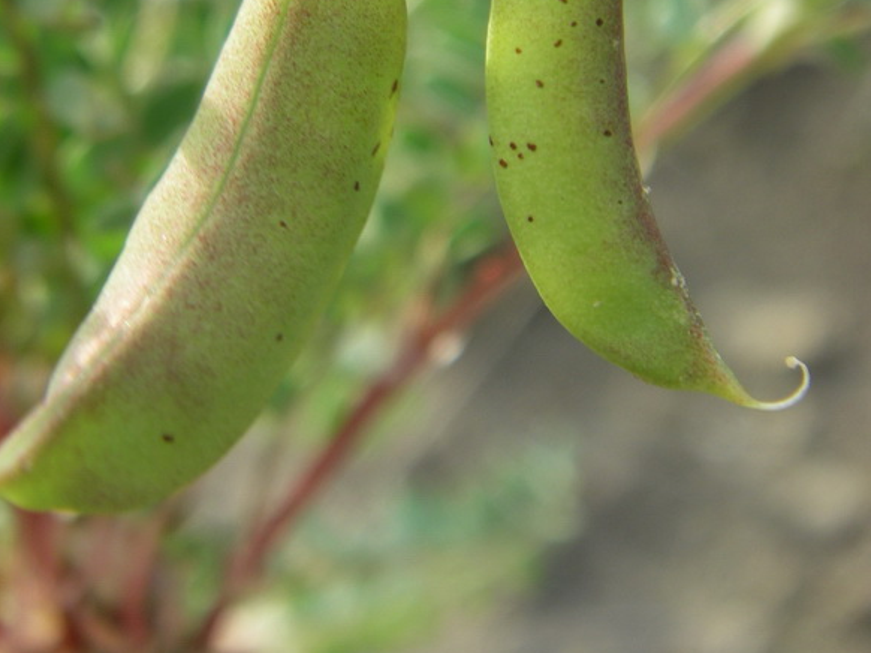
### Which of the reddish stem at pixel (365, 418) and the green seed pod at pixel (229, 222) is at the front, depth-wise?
the green seed pod

